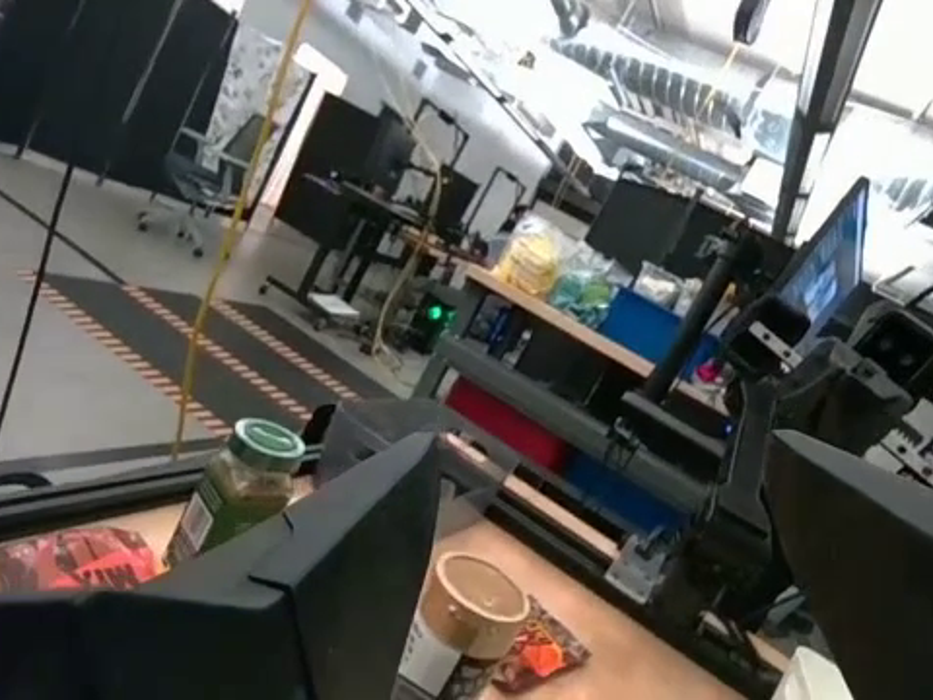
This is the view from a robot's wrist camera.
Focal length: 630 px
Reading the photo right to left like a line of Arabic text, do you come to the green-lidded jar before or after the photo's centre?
After
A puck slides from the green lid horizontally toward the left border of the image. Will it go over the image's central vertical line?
No
